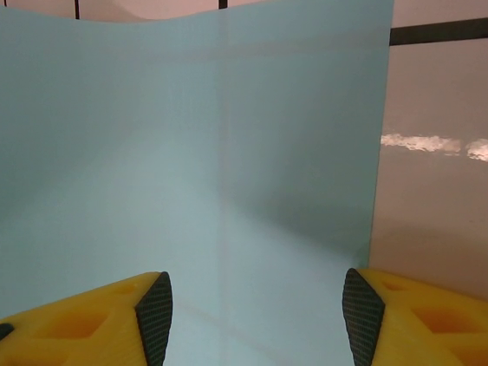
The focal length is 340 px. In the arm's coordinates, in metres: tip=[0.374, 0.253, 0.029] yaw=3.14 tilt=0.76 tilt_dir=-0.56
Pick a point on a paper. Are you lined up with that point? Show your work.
Paper: pixel (191, 123)
Spot straight below the gripper: (294, 267)
Offset right in the picture ≈ -0.042 m
Offset up in the picture ≈ 0.046 m
Picture right, in the arm's axes = (cos(yaw), sin(yaw)) = (cos(3.14), sin(3.14)) = (-1.000, 0.002)
Picture up, in the arm's axes = (-sin(yaw), cos(yaw)) = (-0.002, -1.000)
Move = offset right * picture right + offset up * picture up = -0.042 * (-1.000, 0.002) + 0.046 * (-0.002, -1.000) = (0.042, -0.046) m
Goal = tip + move = (0.374, 0.253) + (0.042, -0.046) = (0.416, 0.207) m
Length of the move = sqrt(0.042^2 + (-0.046)^2) = 0.062 m
Lined up (within 0.02 m)? 0.062 >= 0.02, so no
